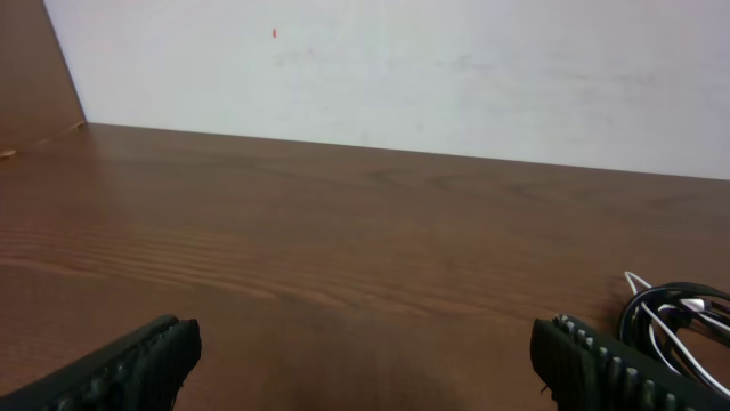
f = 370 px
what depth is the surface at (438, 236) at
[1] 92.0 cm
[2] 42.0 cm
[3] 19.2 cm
2

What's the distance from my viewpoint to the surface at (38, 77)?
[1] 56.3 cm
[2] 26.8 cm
1

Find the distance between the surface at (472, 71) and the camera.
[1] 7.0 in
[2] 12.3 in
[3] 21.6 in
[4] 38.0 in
3

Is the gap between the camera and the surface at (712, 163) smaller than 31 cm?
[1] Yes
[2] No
2

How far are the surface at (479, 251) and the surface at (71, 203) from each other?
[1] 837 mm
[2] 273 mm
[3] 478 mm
3

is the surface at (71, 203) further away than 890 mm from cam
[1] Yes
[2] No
2

